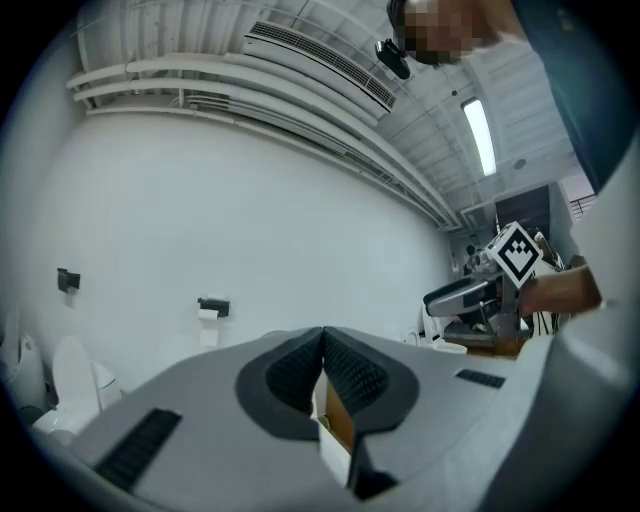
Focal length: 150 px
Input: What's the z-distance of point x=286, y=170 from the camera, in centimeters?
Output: 116.7 cm
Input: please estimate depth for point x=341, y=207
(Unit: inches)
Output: 54.8 in
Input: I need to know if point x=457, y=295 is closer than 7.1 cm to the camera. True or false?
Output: false
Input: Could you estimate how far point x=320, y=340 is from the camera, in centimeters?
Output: 10.1 cm
